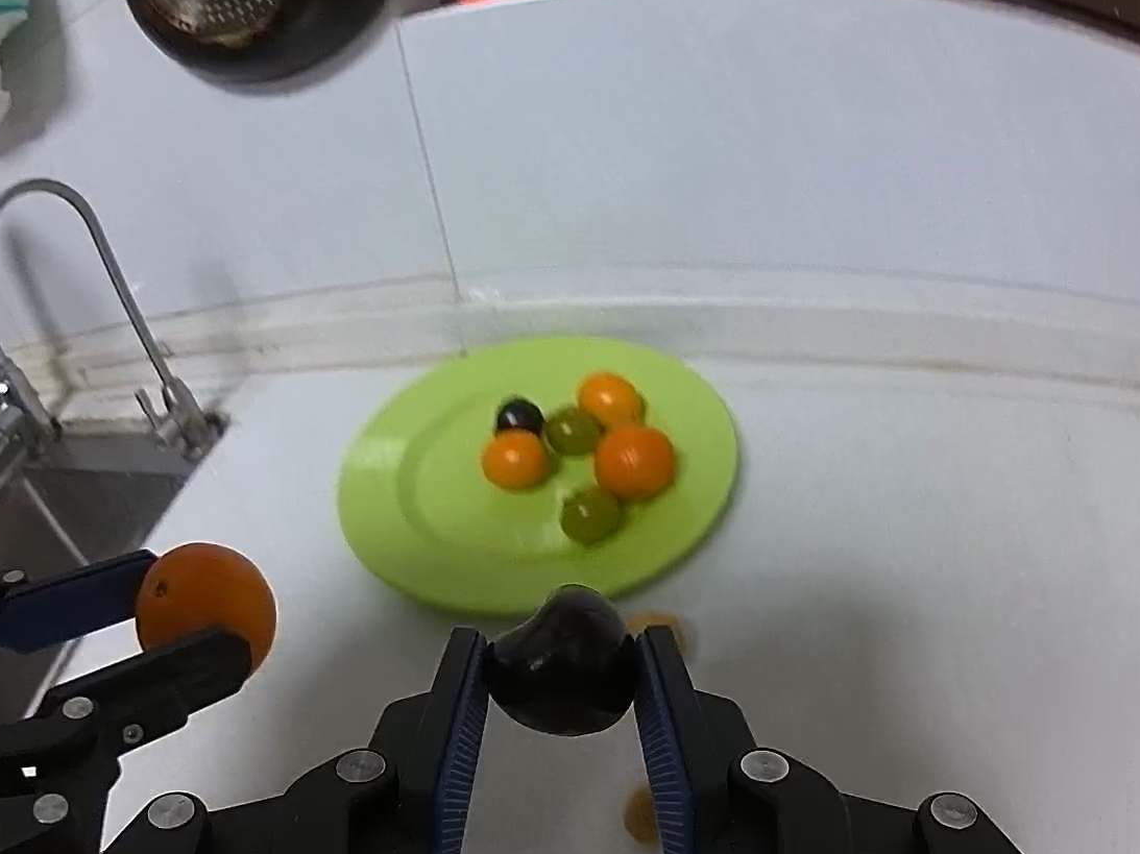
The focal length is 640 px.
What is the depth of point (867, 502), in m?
0.31
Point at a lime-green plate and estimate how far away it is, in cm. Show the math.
Pixel: (406, 486)
Edges: (337, 512), (741, 435)
Size in the image = √((741 - 337)² + (512 - 435)²) = 411 px
Real size ≈ 21.9 cm
Distance from the camera = focal length × real size / size in the image = 640 × 21.9 / 411 = 34.1 cm
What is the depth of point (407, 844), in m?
0.07
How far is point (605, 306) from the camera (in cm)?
41.1
